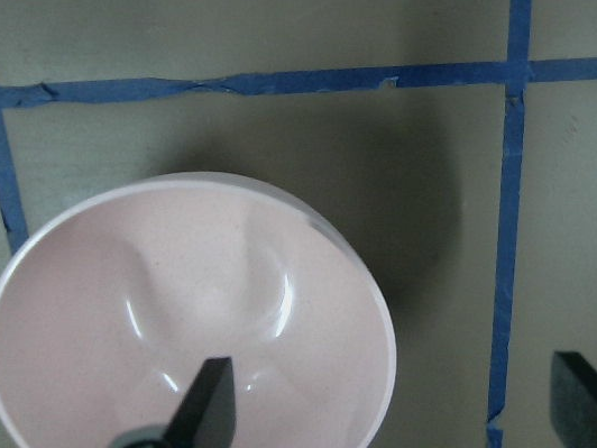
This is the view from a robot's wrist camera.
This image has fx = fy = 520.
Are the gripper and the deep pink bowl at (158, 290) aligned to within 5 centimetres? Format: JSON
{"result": false}

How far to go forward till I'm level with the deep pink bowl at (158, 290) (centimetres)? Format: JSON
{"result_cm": 9.4}

